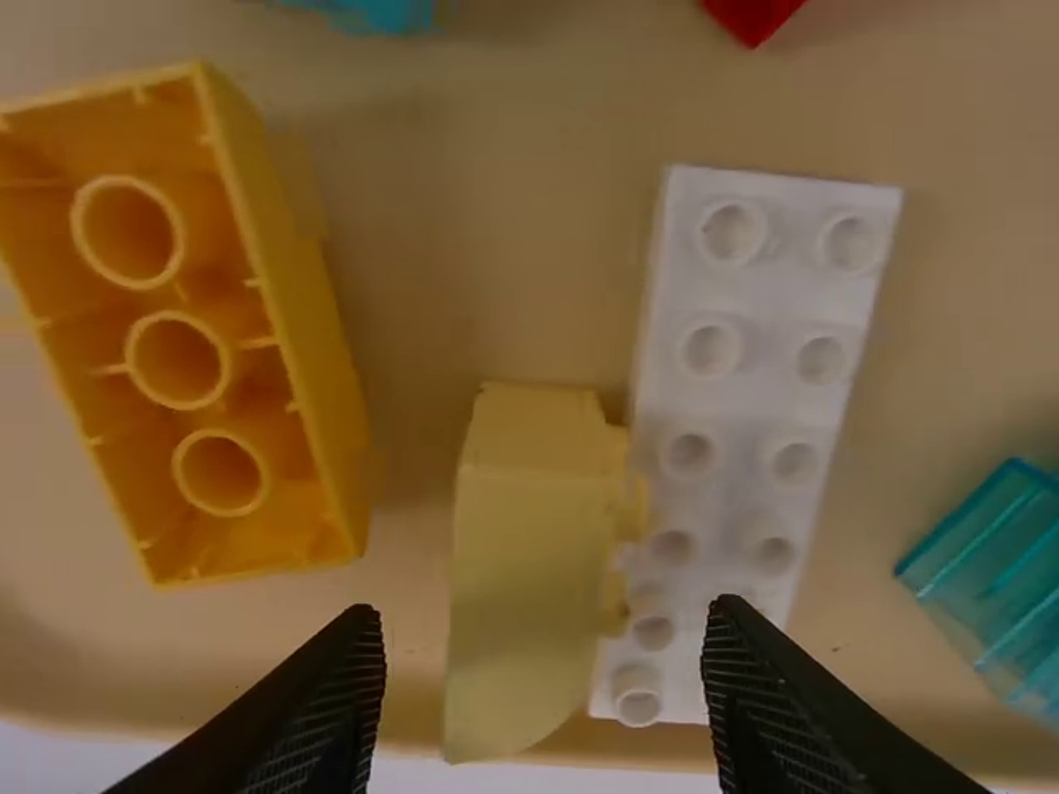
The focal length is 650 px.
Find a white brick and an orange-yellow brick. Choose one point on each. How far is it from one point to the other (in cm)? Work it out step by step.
White brick: pixel (753, 333), depth ≈ 10.0 cm
Orange-yellow brick: pixel (315, 356), depth ≈ 9.0 cm
Offset across the image ≈ 6.5 cm
Depth offset = 10.0 − 9.0 = 1.0 cm
Distance = √(offset across the image² + depth offset²) = √(6.5² + 1.0²) = 6.6 cm
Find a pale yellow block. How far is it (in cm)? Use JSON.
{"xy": [527, 563], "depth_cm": 8.5}
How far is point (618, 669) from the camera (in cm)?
12.1
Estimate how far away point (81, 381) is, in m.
0.083
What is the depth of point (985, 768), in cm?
13.9
